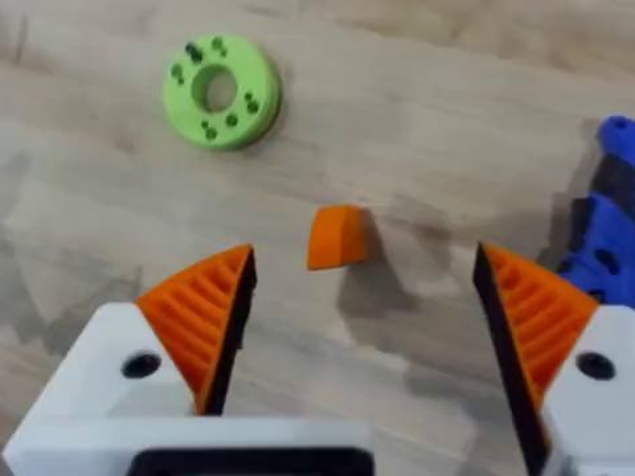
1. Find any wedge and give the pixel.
(332,237)
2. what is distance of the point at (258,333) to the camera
The point at (258,333) sits 37.4 cm from the camera.
